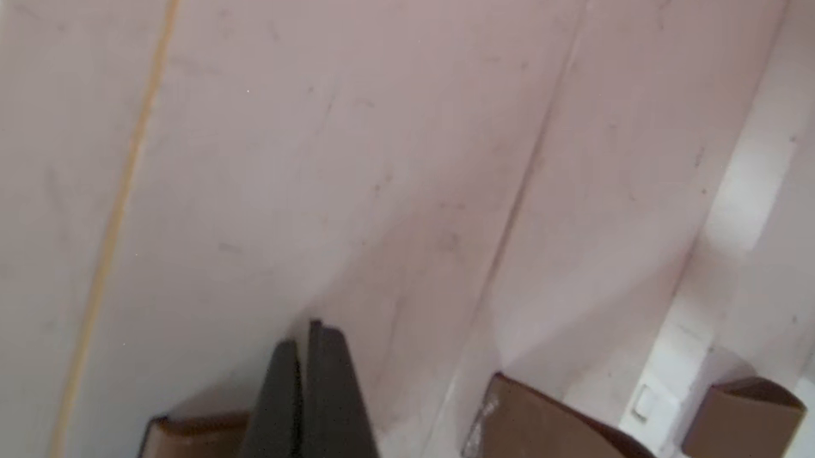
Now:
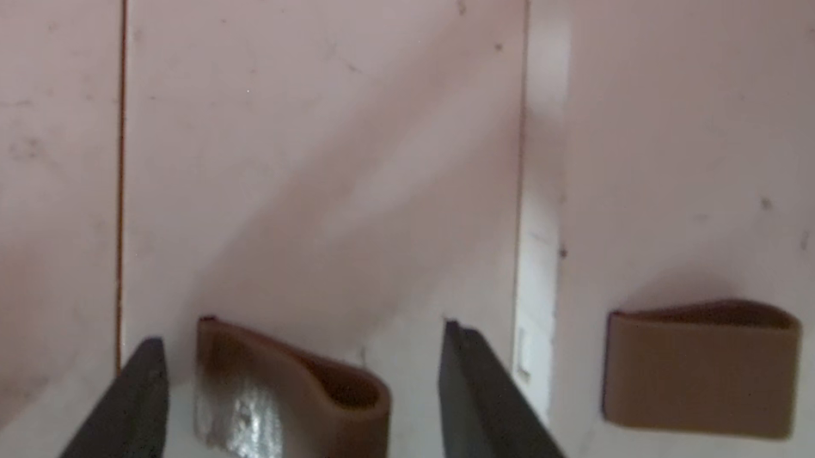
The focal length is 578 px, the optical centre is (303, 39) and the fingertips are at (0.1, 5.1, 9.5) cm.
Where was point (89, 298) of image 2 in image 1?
[445, 360]
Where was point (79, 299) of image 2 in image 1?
[439, 360]
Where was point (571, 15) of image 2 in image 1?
[776, 191]
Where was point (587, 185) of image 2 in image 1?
[738, 306]
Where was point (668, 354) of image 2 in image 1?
[733, 416]
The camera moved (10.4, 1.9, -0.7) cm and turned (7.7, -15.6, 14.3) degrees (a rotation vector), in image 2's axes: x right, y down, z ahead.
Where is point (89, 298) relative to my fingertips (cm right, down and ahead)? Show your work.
Match in image 1: (445, 360)
Lens distortion: small
Corrected for the turn = (445, 360) rotated by (-7.7, 15.6, -14.3) degrees = (761, 447)
Shift in x = 761 - 89 = 672 px
Pixels from centre = 761 - 303 = 458 px
Depth = (focal length × move right - pixels from centre × move ahead) / shift = (578 × 10.4 - 458 × (-0.7)) / 672 = (6011.2 - (-320.6)) / 672 = 6331.8 / 672 = 9.4 cm
Right of the camera ≈ -3.5 cm
Down from the camera ≈ 3.9 cm
Offset = (right, down, depth) - fingertips = (-3.5, 3.9, 9.4) - (0.1, 5.1, 9.5) = (-3.6, -1.2, -0.1) cm
Between the fingers? maybe
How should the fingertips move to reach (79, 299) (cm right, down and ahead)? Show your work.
Match in image 1: (439, 360)
Lens distortion: small
Corrected for the turn = (439, 360) rotated by (-7.7, 15.6, -14.3) degrees = (753, 448)
Shift in x = 753 - 79 = 674 px
Pixels from centre = 753 - 303 = 450 px
Depth = (focal length × move right - pixels from centre × move ahead) / shift = (578 × 10.4 - 450 × (-0.7)) / 674 = (6011.2 - (-315)) / 674 = 6326.2 / 674 = 9.4 cm
Right of the camera ≈ -3.6 cm
Down from the camera ≈ 3.9 cm
Offset = (right, down, depth) - fingertips = (-3.6, 3.9, 9.4) - (0.1, 5.1, 9.5) = (-3.7, -1.2, -0.1) cm
Between the fingers? maybe
